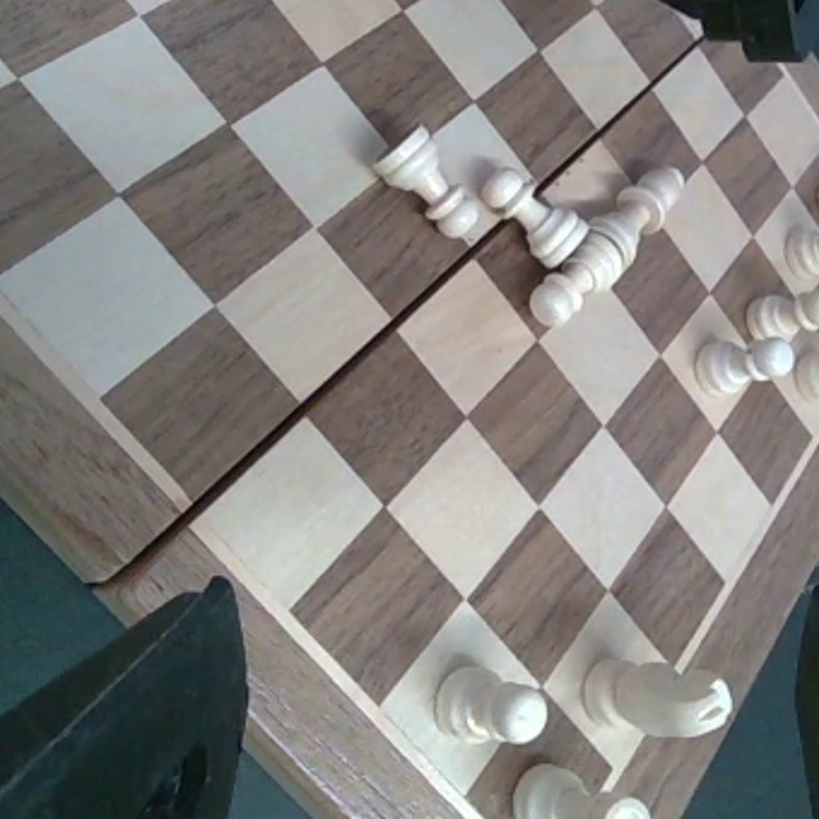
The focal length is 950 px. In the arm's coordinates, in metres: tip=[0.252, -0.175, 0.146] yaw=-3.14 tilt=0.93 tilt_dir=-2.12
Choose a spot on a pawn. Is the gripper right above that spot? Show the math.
Pawn: at (555, 808)
Spot straight below the gripper: (196, 628)
Error right in the image ≈ 0.080 m
Error up in the image ≈ -0.038 m
Image right, in the arm's axes = (cos(yaw), sin(yaw)) = (cos(-3.14), sin(-3.14)) = (-1.000, -0.002)
Image up, in the arm's axes = (-sin(yaw), cos(yaw)) = (0.002, -1.000)
Move = error right * image right + error up * image up = 0.080 * (-1.000, -0.002) + (-0.038) * (0.002, -1.000) = (-0.080, 0.038) m
New position = tip + move = (0.252, -0.175) + (-0.080, 0.038) = (0.172, -0.137) m
Length of the move = sqrt((-0.080)^2 + 0.038^2) = 0.089 m
Lined up (within 0.02 m)? 0.089 >= 0.02, so no
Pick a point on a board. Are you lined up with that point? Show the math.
Board: at (523, 499)
Spot straight below the gripper: (196, 628)
Error right in the image ≈ 0.077 m
Error up in the image ≈ 0.031 m
Image right, in the arm's axes = (cos(yaw), sin(yaw)) = (cos(-3.14), sin(-3.14)) = (-1.000, -0.002)
Image up, in the arm's axes = (-sin(yaw), cos(yaw)) = (0.002, -1.000)
Move = error right * image right + error up * image up = 0.077 * (-1.000, -0.002) + 0.031 * (0.002, -1.000) = (-0.077, -0.031) m
New position = tip + move = (0.252, -0.175) + (-0.077, -0.031) = (0.175, -0.206) m
Length of the move = sqrt((-0.077)^2 + (-0.031)^2) = 0.083 m
Lined up (within 0.02 m)? 0.083 >= 0.02, so no
